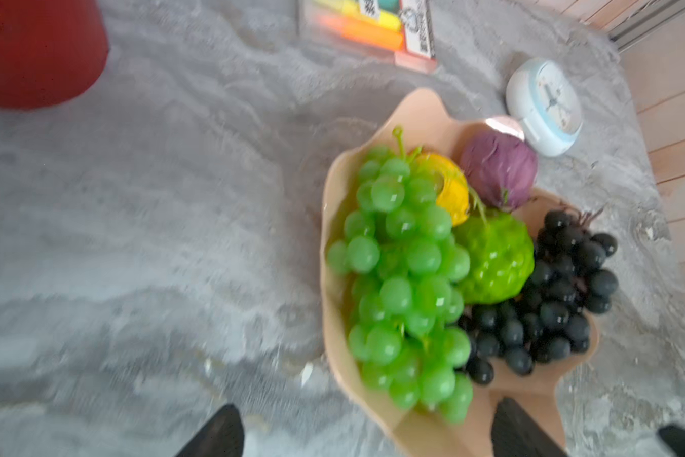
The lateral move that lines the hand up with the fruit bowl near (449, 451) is five centimetres to the right.
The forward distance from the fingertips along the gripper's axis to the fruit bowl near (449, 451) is seven centimetres.
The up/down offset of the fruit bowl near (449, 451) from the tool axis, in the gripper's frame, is thirteen centimetres down.
